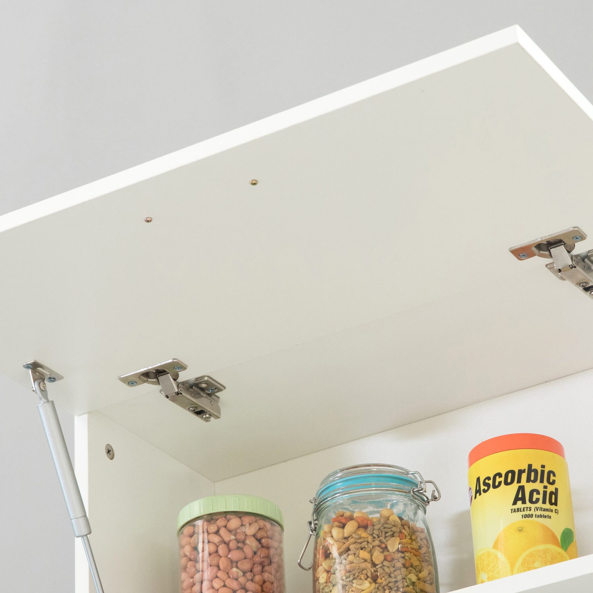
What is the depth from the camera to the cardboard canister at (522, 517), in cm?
127.9
